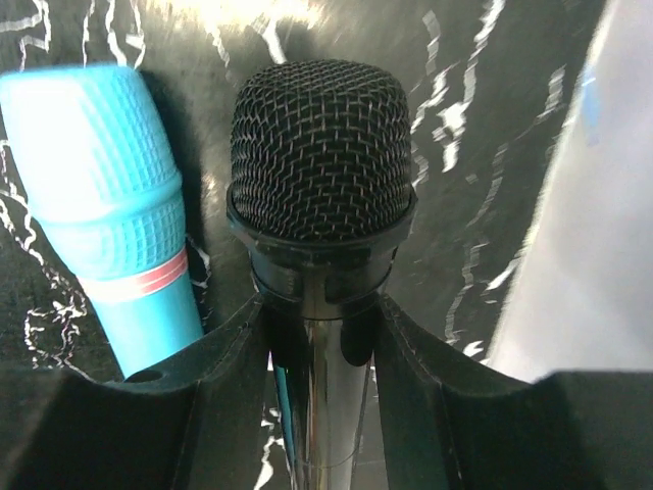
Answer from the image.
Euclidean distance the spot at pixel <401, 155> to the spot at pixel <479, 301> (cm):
13
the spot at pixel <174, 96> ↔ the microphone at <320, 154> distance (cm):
8
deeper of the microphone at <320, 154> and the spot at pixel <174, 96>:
spot at pixel <174, 96>
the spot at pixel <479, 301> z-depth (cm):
20
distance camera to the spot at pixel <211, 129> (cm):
15
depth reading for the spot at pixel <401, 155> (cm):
10
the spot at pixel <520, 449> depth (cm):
4
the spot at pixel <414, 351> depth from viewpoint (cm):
9
